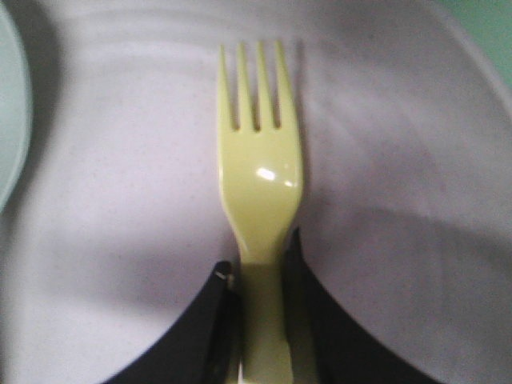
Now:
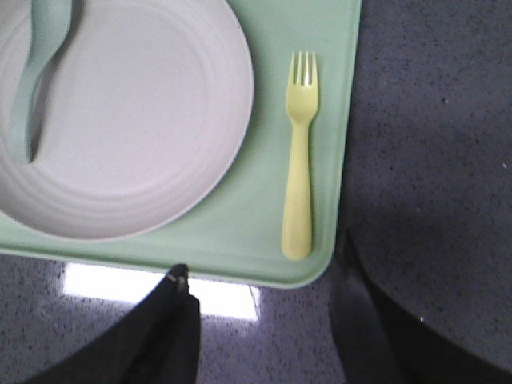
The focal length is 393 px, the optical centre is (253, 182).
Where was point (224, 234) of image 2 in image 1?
out of view
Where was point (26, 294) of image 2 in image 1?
out of view
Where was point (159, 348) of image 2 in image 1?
on the gripper
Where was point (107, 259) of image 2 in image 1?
out of view
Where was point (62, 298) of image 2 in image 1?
out of view
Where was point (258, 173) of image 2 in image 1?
out of view
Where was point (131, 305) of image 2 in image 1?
out of view
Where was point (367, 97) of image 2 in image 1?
out of view
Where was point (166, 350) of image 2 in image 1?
on the gripper
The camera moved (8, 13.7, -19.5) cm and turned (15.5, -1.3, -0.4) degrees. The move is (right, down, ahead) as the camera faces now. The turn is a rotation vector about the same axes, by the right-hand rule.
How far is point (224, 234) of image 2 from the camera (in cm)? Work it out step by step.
In image 1: out of view, so can't triangulate
Depth by eye ~ 30.0 cm
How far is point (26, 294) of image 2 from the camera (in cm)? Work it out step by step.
In image 1: out of view, so can't triangulate
Depth by eye ~ 30.4 cm
